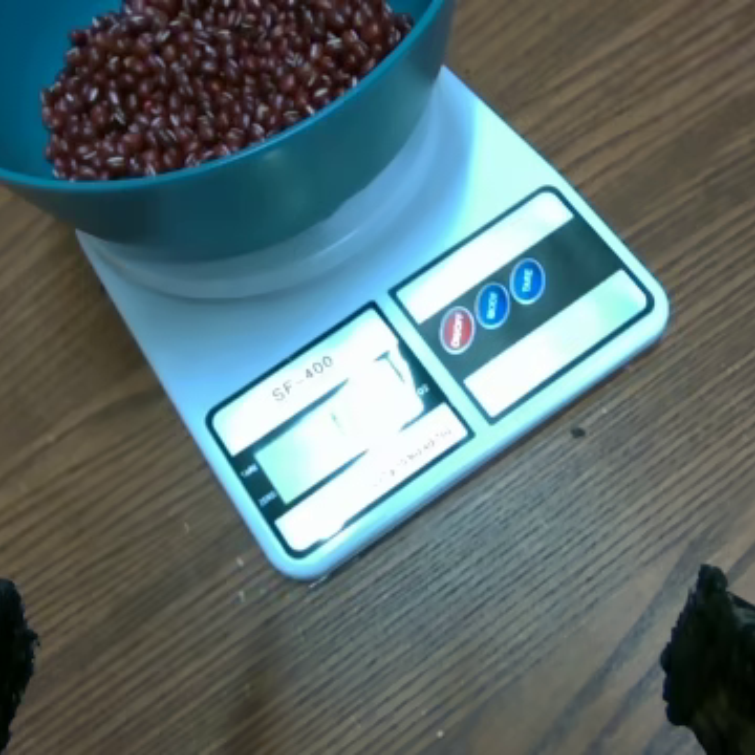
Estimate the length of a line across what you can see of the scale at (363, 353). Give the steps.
True size ~ 15.2 cm
Edge pixels: (182, 417), (562, 179)
Apparent size = sqrt((562 - 182)**2 + (417 - 179)**2) = 448 px
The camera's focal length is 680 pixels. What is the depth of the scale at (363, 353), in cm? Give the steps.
Distance from the camera = focal length * true size / apparent size = 680 * 15.2 / 448 = 23.1 cm
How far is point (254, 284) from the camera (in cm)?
22.4
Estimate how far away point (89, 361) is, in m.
0.26
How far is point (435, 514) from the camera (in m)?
0.22
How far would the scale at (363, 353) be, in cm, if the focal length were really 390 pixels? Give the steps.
Distance from the camera = focal length * true size / apparent size = 390 * 15.2 / 448 = 13.2 cm
